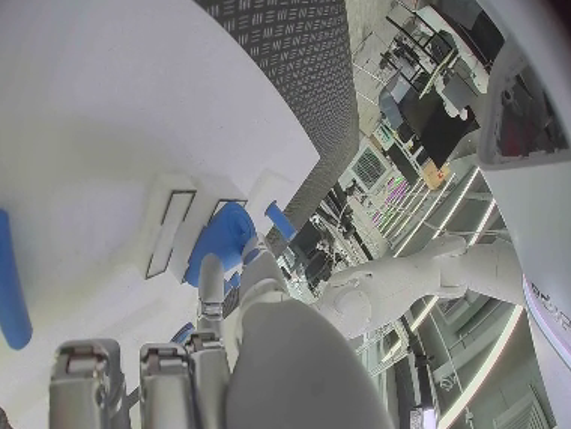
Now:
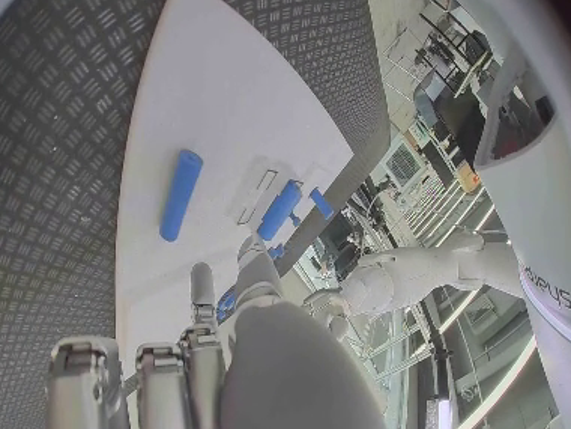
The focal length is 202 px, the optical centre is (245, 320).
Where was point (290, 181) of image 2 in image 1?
[223, 201]
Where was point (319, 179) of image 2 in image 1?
[276, 191]
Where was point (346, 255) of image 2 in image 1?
[316, 262]
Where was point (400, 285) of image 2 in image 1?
[378, 305]
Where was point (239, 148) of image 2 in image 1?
[111, 166]
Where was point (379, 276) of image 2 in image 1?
[354, 298]
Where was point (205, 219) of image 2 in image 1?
[91, 283]
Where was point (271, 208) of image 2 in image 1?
[198, 244]
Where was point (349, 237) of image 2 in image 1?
[318, 244]
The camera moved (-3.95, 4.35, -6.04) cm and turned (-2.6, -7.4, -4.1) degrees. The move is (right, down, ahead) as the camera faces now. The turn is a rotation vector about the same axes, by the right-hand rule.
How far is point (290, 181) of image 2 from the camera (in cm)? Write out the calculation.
Match in image 1: (223, 201)
Lens distortion: too large to triangulate
Depth ≈ 18.2 cm
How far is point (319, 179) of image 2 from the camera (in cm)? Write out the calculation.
Match in image 1: (276, 191)
Lens distortion: too large to triangulate
Depth ≈ 27.7 cm
